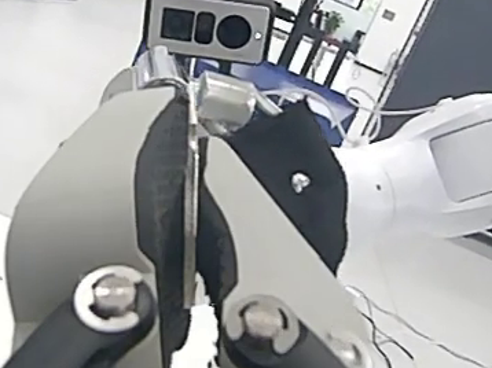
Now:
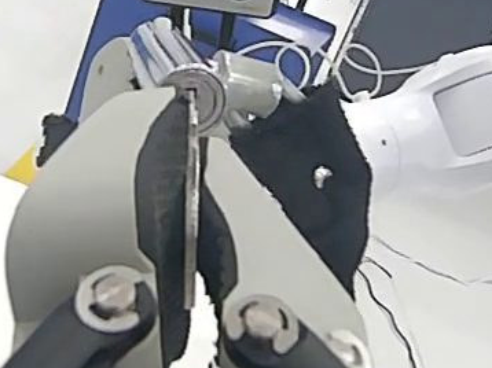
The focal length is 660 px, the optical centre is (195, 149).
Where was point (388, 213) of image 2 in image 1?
[407, 289]
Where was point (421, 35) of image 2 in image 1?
hidden
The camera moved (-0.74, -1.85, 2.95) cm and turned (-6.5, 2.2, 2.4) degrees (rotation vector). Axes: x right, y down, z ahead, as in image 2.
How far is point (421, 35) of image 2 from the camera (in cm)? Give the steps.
Match in image 1: hidden, so can't triangulate
Depth ~ 380.6 cm
